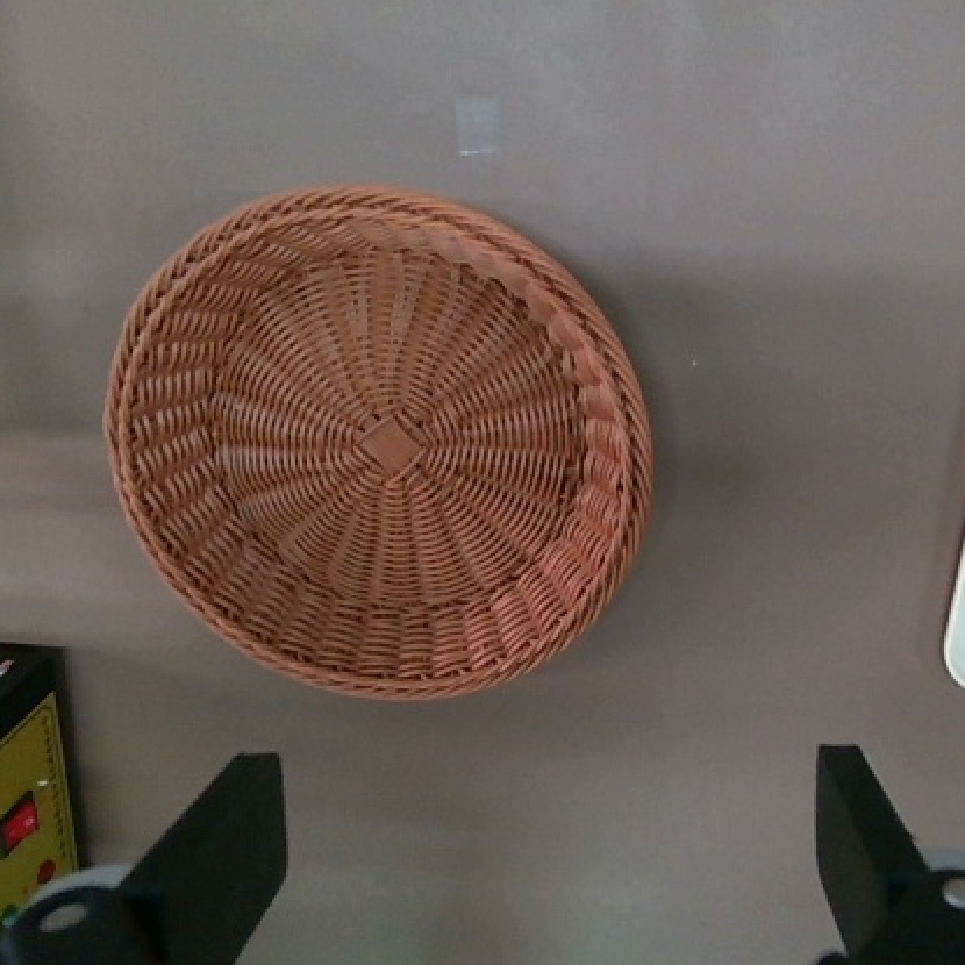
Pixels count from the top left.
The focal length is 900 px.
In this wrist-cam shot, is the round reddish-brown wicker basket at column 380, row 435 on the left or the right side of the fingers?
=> Left.
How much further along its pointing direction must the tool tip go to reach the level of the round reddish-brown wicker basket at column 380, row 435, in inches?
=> About 14.4 inches.
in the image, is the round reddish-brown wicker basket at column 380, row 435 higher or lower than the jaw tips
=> Higher.
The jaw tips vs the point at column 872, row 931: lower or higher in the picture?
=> Higher.
